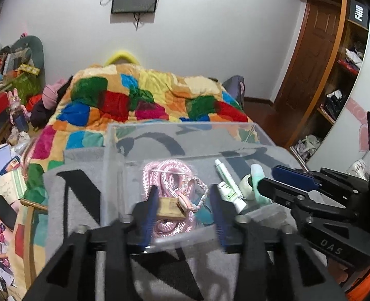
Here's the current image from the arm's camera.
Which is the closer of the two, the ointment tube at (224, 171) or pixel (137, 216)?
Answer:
pixel (137, 216)
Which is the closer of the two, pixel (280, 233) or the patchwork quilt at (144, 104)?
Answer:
pixel (280, 233)
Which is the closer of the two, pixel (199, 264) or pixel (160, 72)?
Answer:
pixel (199, 264)
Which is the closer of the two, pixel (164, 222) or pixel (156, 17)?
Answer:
pixel (164, 222)
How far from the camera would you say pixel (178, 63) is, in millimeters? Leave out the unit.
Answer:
1493
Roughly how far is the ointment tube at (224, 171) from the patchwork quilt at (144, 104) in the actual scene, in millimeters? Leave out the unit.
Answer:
528
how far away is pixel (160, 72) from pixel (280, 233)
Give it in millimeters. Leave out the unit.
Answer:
853
